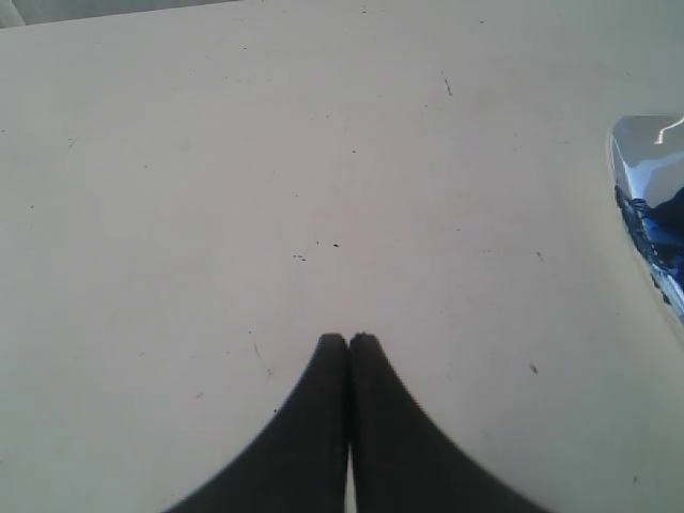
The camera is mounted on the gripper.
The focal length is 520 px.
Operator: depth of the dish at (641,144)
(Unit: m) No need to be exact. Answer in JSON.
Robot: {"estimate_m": 0.34}
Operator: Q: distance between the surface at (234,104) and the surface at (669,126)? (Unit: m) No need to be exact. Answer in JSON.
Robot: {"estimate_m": 0.32}
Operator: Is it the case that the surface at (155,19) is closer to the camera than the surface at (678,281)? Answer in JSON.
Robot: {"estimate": false}
